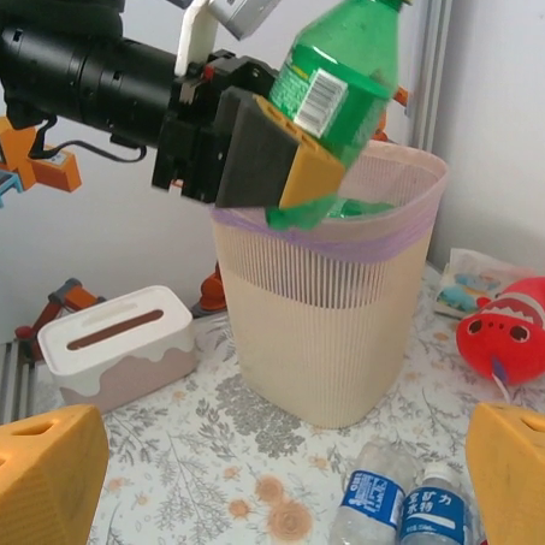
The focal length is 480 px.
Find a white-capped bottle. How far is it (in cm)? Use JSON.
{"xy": [436, 509], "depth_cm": 43.6}
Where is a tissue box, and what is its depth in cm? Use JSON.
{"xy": [110, 353], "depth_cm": 59.7}
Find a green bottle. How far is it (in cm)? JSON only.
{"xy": [335, 87], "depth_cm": 24.6}
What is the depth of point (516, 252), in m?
0.79
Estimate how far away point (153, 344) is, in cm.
61.9
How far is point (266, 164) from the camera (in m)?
0.25
